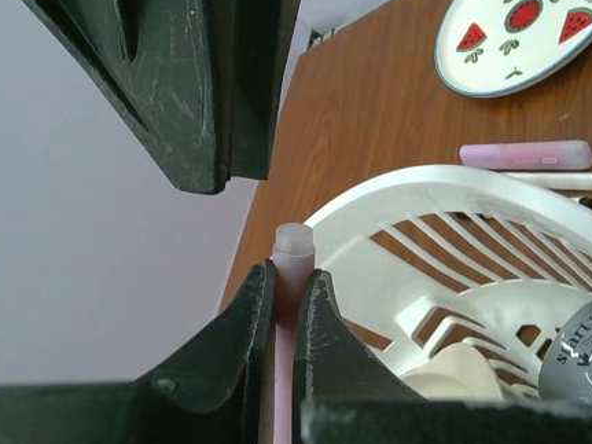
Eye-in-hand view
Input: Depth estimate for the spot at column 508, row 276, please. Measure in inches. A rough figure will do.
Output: Roughly 16 in.
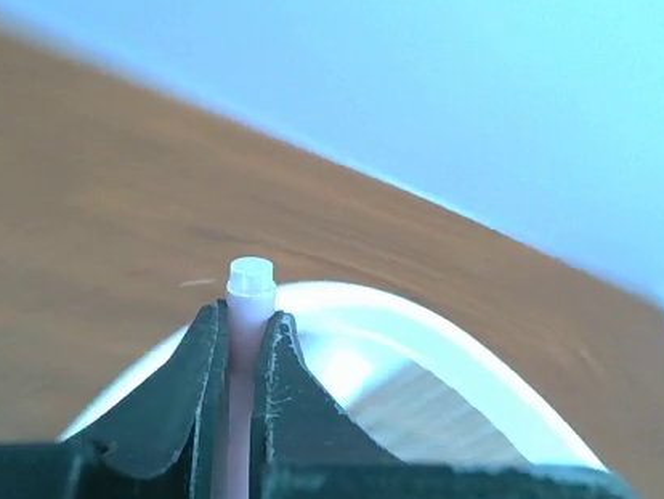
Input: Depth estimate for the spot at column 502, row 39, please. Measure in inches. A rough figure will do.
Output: Roughly 24 in.
